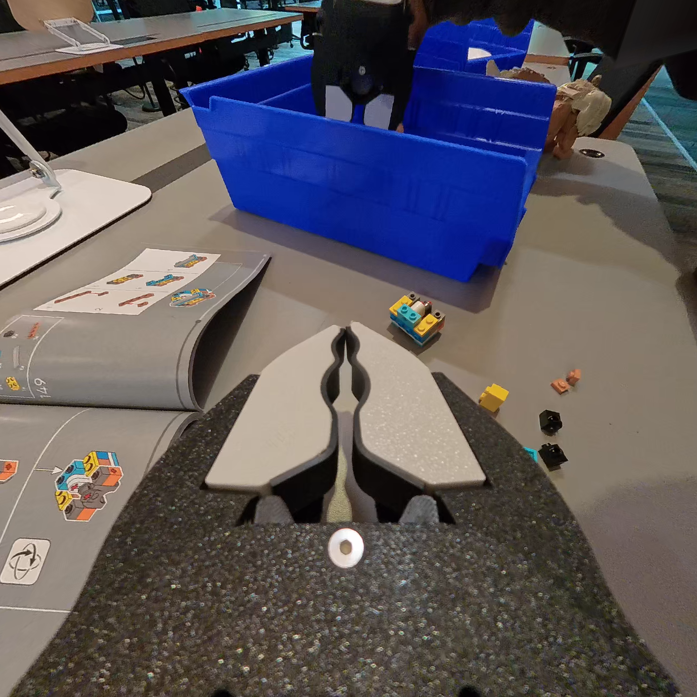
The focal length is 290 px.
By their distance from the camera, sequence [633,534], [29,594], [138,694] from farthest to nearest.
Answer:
[633,534], [29,594], [138,694]

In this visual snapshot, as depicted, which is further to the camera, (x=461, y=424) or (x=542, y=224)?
(x=542, y=224)

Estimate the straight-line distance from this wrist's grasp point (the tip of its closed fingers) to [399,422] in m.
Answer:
0.074

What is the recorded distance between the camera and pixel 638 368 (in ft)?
0.677

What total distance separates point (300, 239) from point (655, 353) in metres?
0.308

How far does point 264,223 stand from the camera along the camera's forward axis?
1.025ft

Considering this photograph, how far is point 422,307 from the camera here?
0.203m

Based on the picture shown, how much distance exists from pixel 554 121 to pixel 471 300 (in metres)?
0.330

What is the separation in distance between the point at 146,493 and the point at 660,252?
1.450ft

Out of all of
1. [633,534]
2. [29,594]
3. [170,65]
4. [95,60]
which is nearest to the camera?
[29,594]

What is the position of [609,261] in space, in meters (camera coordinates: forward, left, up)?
(0.282, -0.251, 0.083)

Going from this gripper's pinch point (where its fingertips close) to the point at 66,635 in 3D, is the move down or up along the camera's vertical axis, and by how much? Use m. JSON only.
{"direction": "down", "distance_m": 0.052}

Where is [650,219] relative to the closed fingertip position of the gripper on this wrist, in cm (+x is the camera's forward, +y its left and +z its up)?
(18.6, -34.2, 13.7)

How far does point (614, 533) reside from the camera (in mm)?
146

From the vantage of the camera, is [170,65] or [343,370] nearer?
[343,370]

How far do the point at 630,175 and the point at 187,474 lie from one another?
0.603 metres

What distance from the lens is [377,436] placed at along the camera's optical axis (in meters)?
0.074

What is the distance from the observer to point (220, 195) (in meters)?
0.347

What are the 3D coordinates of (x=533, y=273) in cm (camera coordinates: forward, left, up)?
(26.9, -17.1, 6.9)

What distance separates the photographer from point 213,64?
186.8 cm

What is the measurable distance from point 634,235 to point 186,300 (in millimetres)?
438

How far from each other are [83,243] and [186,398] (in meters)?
0.243

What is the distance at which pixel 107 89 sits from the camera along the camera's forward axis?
1.393 m

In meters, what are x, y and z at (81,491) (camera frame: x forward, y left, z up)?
(0.134, 0.123, -0.066)

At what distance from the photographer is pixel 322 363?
100 mm

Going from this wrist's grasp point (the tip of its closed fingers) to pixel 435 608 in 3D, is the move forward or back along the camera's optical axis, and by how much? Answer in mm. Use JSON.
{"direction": "back", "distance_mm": 101}

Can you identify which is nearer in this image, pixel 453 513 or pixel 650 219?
pixel 453 513
